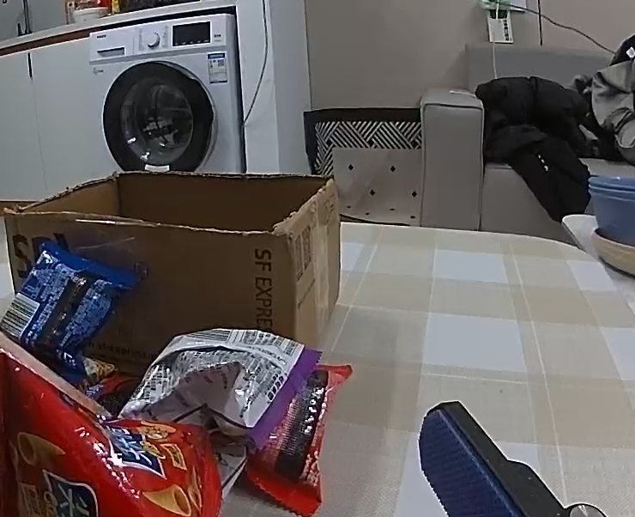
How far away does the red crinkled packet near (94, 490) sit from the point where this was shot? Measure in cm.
14.2 cm.
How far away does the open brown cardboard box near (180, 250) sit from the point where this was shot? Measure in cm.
29.7 cm.
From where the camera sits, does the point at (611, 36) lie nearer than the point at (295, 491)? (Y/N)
N.
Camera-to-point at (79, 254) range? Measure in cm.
31.6 cm.
